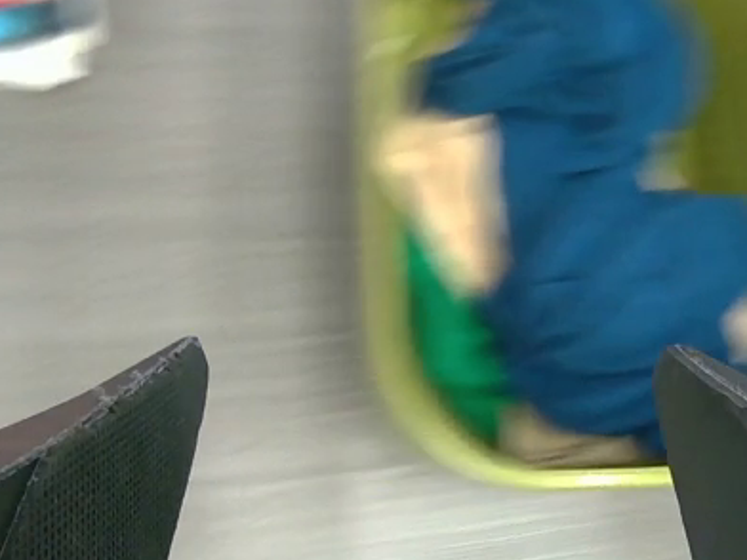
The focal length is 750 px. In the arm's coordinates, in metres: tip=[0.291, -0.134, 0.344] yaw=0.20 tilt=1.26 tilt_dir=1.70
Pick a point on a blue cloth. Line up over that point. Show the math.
Blue cloth: pixel (582, 56)
Spot straight below the gripper: (321, 495)
Error right in the image ≈ 0.142 m
Error up in the image ≈ 0.265 m
Image right, in the arm's axes = (cos(yaw), sin(yaw)) = (cos(0.20), sin(0.20)) = (0.980, 0.199)
Image up, in the arm's axes = (-sin(yaw), cos(yaw)) = (-0.199, 0.980)
Move = error right × image right + error up × image up = 0.142 × (0.980, 0.199) + 0.265 × (-0.199, 0.980) = (0.086, 0.288) m
Goal = tip + move = (0.291, -0.134) + (0.086, 0.288) = (0.377, 0.154) m
Length of the move = √(0.086² + 0.288²) = 0.301 m
Lined up before the move (within 0.02 m)? 0.301 ≥ 0.02, so no
